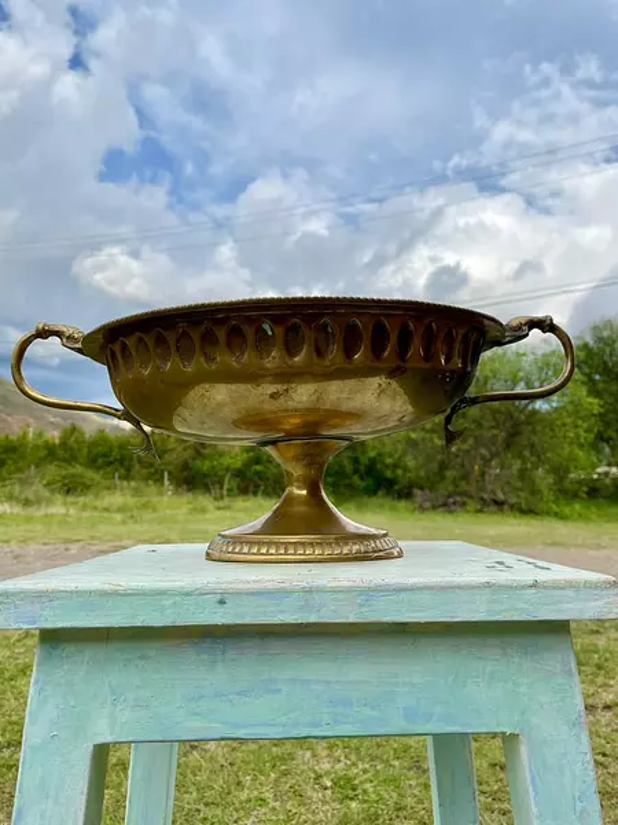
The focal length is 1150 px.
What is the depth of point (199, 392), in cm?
74.3
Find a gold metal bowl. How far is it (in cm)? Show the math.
Location: (293, 392)
Edge pixels: (25, 392), (569, 380)
Size in the image = √((569 − 25)² + (392 − 380)²) = 544 px
True size ≈ 35.4 cm
Depth = focal length × true size / size in the image = 1150 × 35.4 / 544 = 74.8 cm
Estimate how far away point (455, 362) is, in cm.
77.2
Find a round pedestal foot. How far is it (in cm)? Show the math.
Location: (302, 549)
Edge pixels: (206, 550), (400, 547)
Size in the image = √((400 − 206)² + (550 − 547)²) = 194 px
True size ≈ 13.0 cm
Depth = focal length × true size / size in the image = 1150 × 13.0 / 194 = 77.1 cm
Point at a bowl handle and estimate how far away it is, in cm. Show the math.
Location: (61, 403)
Edge pixels: (19, 338), (155, 454)
Size in the image = √((155 − 19)² + (454 − 338)²) = 179 px
True size ≈ 12.6 cm
Depth = focal length × true size / size in the image = 1150 × 12.6 / 179 = 80.9 cm
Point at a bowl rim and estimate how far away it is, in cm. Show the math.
Location: (283, 304)
Edge pixels: (85, 333), (497, 321)
Size in the image = √((497 − 85)² + (333 − 321)²) = 412 px
True size ≈ 25.7 cm
Depth = focal length × true size / size in the image = 1150 × 25.7 / 412 = 71.7 cm
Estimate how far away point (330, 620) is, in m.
0.663
